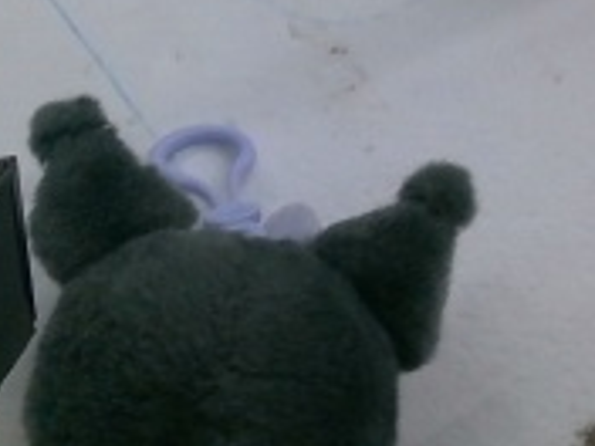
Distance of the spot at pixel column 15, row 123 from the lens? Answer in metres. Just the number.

0.201

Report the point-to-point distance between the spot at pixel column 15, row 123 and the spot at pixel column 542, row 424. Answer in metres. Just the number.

0.155

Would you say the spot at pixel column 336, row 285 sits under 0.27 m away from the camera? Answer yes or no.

yes

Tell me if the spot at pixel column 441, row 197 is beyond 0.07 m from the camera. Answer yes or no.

yes

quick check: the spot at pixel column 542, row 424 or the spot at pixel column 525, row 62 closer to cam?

spot at pixel column 542, row 424

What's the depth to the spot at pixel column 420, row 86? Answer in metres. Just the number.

0.215

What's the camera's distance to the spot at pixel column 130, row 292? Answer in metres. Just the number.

0.124

